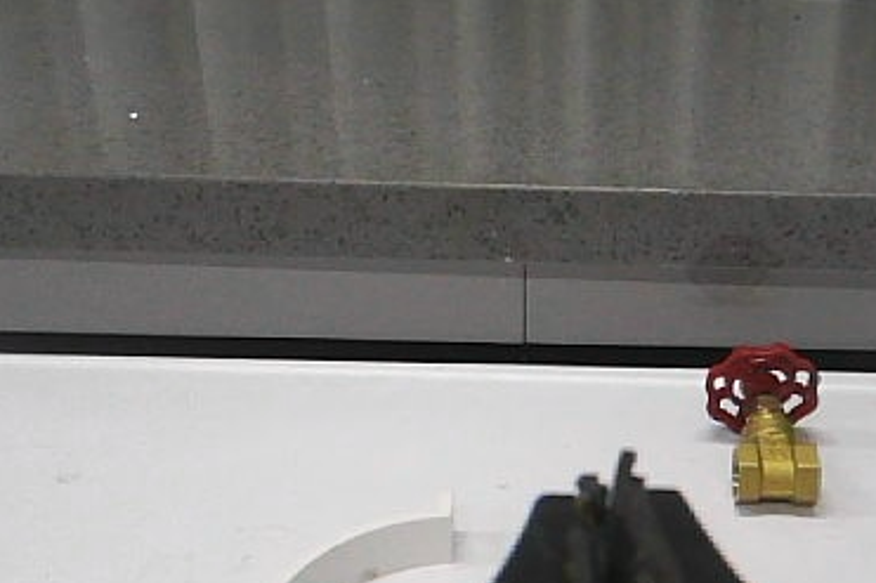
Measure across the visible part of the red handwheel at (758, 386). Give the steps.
Actual size ~ 5.0 cm
Edges: (707, 393), (817, 380)
Size in pixels = sqrt((817 - 707)**2 + (393 - 380)**2) = 111 px
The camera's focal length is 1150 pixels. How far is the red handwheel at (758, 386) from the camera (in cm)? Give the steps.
Distance from the camera = focal length * actual size / size in pixels = 1150 * 5.0 / 111 = 51.8 cm
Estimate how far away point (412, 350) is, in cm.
61.3
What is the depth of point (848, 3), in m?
1.114
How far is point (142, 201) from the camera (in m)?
0.575
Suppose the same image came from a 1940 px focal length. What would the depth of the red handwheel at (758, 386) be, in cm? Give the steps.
Distance from the camera = focal length * actual size / size in pixels = 1940 * 5.0 / 111 = 87.4 cm
